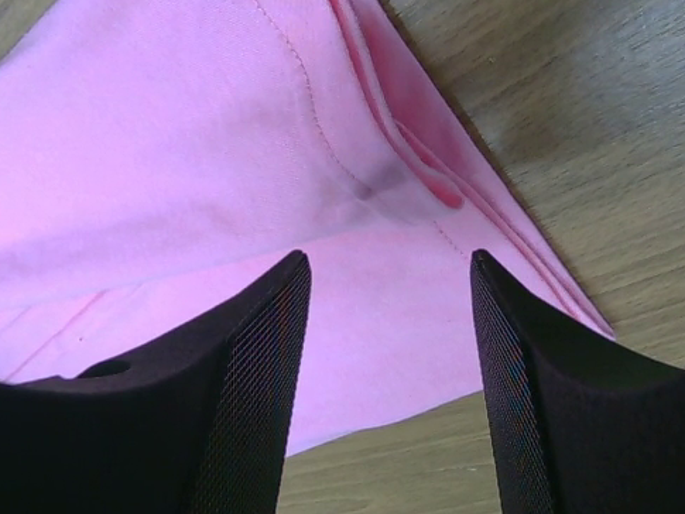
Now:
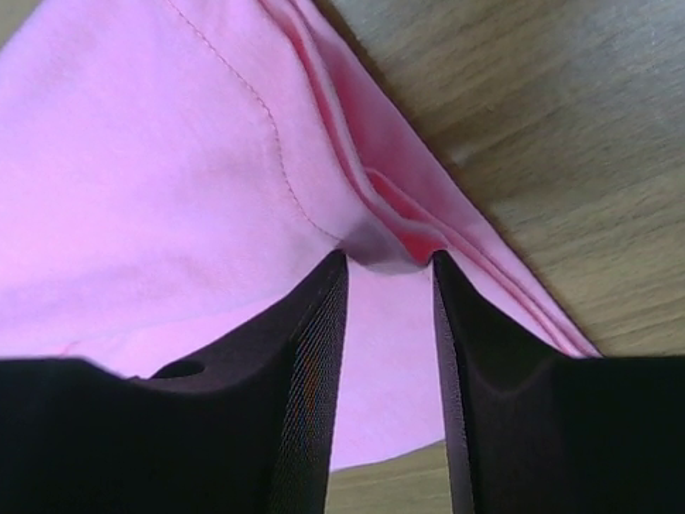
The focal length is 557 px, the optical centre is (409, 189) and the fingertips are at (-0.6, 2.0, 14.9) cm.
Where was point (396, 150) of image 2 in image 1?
[416, 101]
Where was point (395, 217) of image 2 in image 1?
[417, 164]
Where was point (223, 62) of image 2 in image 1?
[264, 14]
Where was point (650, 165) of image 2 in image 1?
[641, 113]
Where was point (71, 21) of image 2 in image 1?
out of view
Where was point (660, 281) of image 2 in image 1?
[655, 231]
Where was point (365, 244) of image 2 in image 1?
[388, 188]
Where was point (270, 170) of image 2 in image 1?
[302, 115]
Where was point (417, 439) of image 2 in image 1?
[422, 403]
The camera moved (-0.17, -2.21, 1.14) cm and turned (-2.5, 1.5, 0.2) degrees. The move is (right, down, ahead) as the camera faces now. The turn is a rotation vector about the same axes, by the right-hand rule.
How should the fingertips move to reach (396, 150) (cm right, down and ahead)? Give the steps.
Match in image 1: (416, 101)
Lens distortion: small
Corrected for the turn = (416, 101) rotated by (2.5, -1.5, -0.2) degrees = (401, 76)
Parallax in y = 76 - 150 = -74 px
Pixels from centre = 76 - 189 = -113 px
Depth = (focal length * move down - pixels from centre * move ahead) / parallax = (557 * (-2.21) - (-113) * 1.14) / (-74) = (-1230.97 - (-128.82)) / (-74) = -1102.15 / (-74) = 14.9 cm
Right of the camera = (x - centre x) * depth / focal length = (396 - 409) * 14.9 / 557 = -0.3 cm
Down from the camera = (y - centre y) * depth / focal length = (150 - 189) * 14.9 / 557 = -1.0 cm
From the fingertips = (right, down, depth) - fingertips = (-0.3, -1.0, 14.9) - (-0.6, 2.0, 14.9) = (0.3, -3.0, 0.0) cm
If I closed now, would that point be between the fingertips? no
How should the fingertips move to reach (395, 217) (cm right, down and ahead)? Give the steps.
Match in image 1: (417, 164)
Lens distortion: small
Corrected for the turn = (417, 164) rotated by (2.5, -1.5, -0.2) degrees = (402, 140)
Parallax in y = 140 - 217 = -77 px
Pixels from centre = 140 - 189 = -49 px
Depth = (focal length * move down - pixels from centre * move ahead) / parallax = (557 * (-2.21) - (-49) * 1.14) / (-77) = (-1230.97 - (-55.86)) / (-77) = -1175.11 / (-77) = 15.3 cm
Right of the camera = (x - centre x) * depth / focal length = (395 - 409) * 15.3 / 557 = -0.4 cm
Down from the camera = (y - centre y) * depth / focal length = (217 - 189) * 15.3 / 557 = 0.8 cm
From the fingertips = (right, down, depth) - fingertips = (-0.4, 0.8, 15.3) - (-0.6, 2.0, 14.9) = (0.2, -1.2, 0.4) cm
If I closed now, would that point be between the fingertips? maybe
